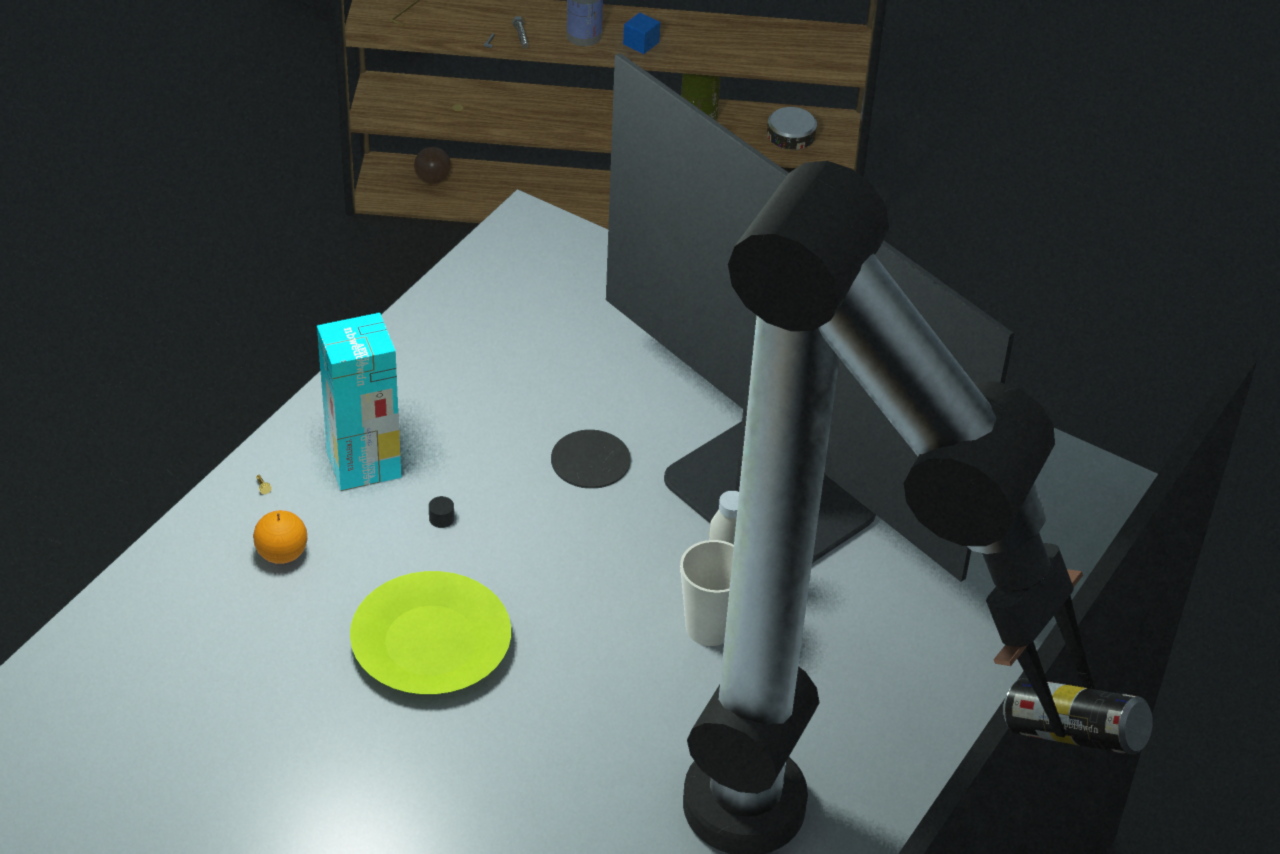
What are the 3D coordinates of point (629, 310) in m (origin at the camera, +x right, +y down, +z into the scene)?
(-0.013, -0.141, 2.967)

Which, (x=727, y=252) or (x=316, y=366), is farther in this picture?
(x=316, y=366)

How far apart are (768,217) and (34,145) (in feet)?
9.061

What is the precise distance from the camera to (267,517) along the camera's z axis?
2798 mm

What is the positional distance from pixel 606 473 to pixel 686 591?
28.0 cm

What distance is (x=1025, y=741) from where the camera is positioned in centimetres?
252.1

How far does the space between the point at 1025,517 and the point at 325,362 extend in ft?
3.217

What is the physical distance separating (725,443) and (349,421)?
463 mm

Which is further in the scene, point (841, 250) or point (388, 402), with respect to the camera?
point (388, 402)

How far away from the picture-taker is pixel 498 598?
9.090ft

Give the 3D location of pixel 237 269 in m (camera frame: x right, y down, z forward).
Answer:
(-0.699, -0.273, 4.248)

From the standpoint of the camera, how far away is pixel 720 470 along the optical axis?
294.1 centimetres

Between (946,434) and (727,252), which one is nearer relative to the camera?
(946,434)

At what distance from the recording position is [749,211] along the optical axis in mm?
2678

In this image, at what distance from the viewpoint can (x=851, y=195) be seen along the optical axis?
79.85 inches

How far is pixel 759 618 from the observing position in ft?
7.644

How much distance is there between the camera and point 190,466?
3909 mm
